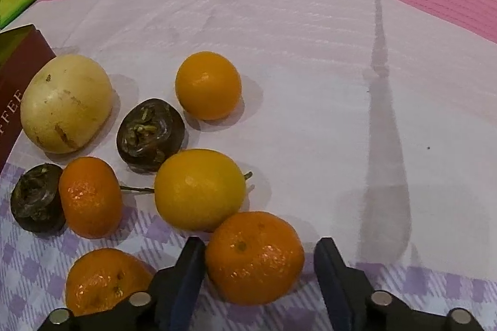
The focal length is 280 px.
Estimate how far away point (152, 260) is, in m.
0.13
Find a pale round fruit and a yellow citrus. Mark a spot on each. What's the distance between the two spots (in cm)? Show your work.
Pale round fruit: at (66, 109), depth ~ 12.8 cm
Yellow citrus: at (199, 189), depth ~ 11.1 cm
Difference in the image plane ~ 9.3 cm
Depth difference = 12.8 - 11.1 = 1.7 cm
Straight-line distance = sqrt(difference in the image plane**2 + depth difference**2) = sqrt(9.3**2 + 1.7**2) = 9.5 cm
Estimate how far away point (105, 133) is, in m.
0.16
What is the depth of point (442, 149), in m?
0.15
